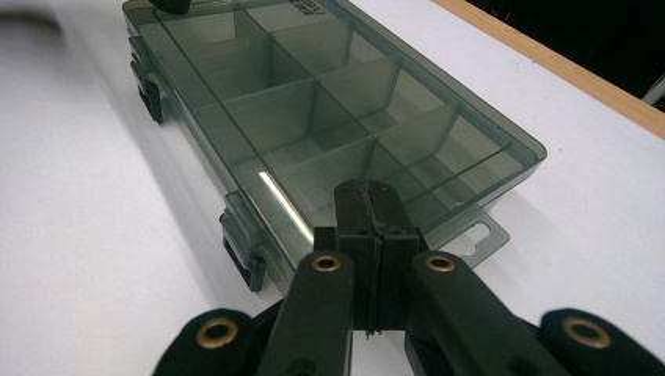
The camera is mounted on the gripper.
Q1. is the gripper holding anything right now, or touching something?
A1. Not holding anything; fingers look closed, can't tell if they're touching the box

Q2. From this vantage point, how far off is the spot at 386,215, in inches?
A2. 3.5

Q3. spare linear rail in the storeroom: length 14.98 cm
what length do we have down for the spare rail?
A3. The spare linear rail is listed at 14.98 cm.

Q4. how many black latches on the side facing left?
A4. Two latches

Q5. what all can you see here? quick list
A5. A translucent grey compartment box on a white tabletop with a wood-coloured edge, plus the black gripper in front.

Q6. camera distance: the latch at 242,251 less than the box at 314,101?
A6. Yep.

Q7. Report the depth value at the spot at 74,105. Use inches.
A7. 7.8

